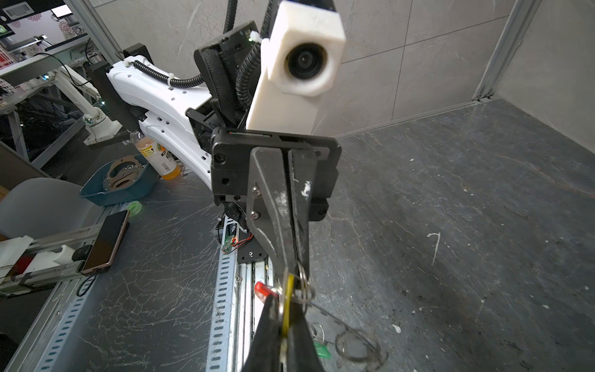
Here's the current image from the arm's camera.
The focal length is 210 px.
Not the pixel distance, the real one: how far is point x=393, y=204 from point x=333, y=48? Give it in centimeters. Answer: 45.0 cm
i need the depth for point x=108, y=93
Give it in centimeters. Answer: 33.3 cm
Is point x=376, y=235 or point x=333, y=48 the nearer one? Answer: point x=333, y=48
